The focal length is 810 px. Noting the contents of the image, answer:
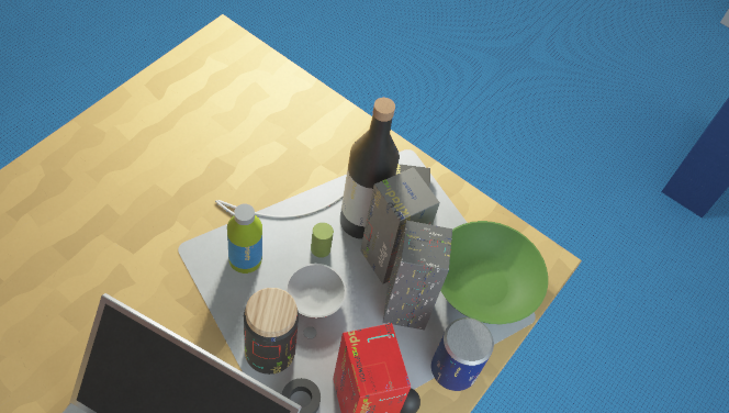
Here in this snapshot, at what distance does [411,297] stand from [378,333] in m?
0.13

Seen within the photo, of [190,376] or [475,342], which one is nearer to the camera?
[190,376]

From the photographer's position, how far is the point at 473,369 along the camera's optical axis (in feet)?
3.80

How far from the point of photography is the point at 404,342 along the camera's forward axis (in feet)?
4.15

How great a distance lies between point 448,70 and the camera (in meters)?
2.84

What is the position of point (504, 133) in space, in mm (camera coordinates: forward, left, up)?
(2711, -474, 247)

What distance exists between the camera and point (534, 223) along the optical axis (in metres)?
2.52

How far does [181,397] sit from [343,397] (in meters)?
0.23

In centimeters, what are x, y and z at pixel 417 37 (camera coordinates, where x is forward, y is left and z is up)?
(291.6, -19.4, 61.2)

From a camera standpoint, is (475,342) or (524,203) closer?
(475,342)

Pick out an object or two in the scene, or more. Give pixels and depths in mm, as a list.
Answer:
- cylinder (322, 240): 1285 mm
- bottle (245, 240): 1218 mm
- bowl (494, 274): 1347 mm

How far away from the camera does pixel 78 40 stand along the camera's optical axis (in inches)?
107.38

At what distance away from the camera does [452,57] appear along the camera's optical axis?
9.451 ft

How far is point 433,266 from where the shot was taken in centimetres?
111.8

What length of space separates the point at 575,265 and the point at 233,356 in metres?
0.60

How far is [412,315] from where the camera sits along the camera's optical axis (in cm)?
124.5

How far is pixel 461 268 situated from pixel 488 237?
0.07 meters

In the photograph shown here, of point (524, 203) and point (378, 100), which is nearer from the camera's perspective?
point (378, 100)
